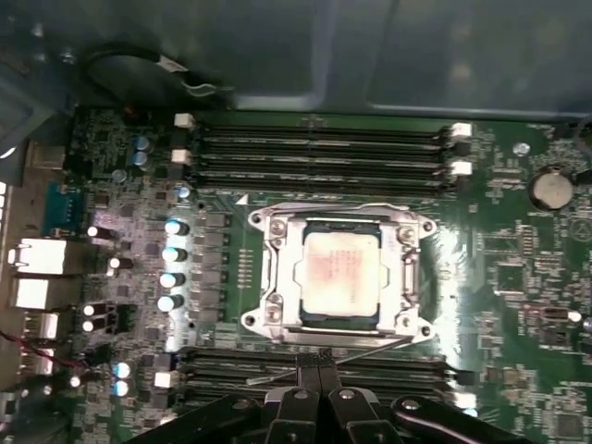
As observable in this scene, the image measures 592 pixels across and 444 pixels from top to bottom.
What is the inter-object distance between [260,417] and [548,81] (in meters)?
0.187

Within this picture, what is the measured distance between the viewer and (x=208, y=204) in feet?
0.679

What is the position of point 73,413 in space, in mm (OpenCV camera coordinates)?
(-120, 102, 197)

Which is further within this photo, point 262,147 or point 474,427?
point 262,147

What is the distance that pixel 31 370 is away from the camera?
185 millimetres

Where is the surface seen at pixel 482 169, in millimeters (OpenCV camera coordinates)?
(105, -31, 204)

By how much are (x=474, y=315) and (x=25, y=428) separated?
23.5 cm

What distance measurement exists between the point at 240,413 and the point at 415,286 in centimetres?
12.5

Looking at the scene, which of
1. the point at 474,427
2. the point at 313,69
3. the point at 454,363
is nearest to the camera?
the point at 474,427

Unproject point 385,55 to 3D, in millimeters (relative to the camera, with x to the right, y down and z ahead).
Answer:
(39, -73, 155)

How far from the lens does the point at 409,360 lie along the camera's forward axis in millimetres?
192

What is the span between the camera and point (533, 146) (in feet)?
0.673

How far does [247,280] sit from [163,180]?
0.075 metres

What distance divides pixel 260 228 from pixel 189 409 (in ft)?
0.326

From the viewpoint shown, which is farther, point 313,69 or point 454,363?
point 454,363

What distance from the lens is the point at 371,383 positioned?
7.47 inches

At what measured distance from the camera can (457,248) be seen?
0.200 meters

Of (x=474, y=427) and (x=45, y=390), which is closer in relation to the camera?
(x=474, y=427)

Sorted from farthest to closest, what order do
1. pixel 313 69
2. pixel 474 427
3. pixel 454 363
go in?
pixel 454 363 → pixel 313 69 → pixel 474 427

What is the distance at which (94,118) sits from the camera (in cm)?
21.6

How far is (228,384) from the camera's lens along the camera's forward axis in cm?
19.3

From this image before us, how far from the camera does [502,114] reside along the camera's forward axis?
0.203 metres

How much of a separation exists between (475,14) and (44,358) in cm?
24.5
